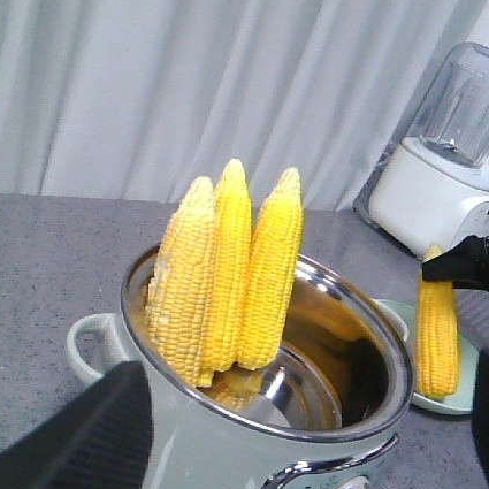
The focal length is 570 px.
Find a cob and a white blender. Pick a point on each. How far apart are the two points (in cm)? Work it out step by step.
Cob: pixel (436, 341), depth ≈ 65.8 cm
White blender: pixel (488, 105), depth ≈ 98.2 cm
Offset across the image ≈ 38.9 cm
Depth offset = 98.2 - 65.8 = 32.4 cm
Total distance = √(offset across the image² + depth offset²) = √(38.9² + 32.4²) = 50.6 cm
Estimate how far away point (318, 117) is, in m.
0.939
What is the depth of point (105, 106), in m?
0.699
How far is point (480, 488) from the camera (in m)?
0.587
